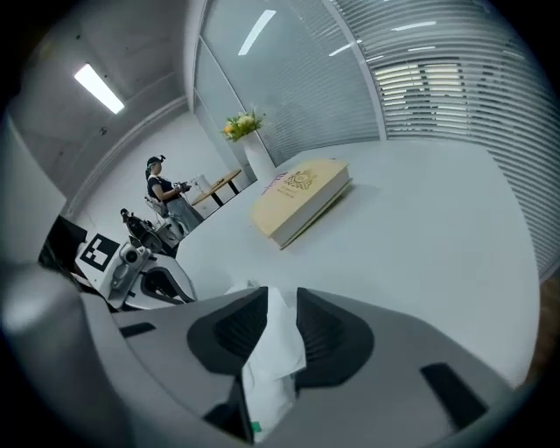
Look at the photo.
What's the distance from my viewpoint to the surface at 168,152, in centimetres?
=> The camera is 231.2 centimetres from the surface at 168,152.
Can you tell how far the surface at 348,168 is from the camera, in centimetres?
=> Roughly 37.8 centimetres from the viewpoint.
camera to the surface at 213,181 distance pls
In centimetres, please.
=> About 300.0 centimetres from the camera.
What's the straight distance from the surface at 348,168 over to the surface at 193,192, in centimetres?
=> Approximately 309.1 centimetres.
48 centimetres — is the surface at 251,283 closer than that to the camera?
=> Yes
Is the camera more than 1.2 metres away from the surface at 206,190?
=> Yes
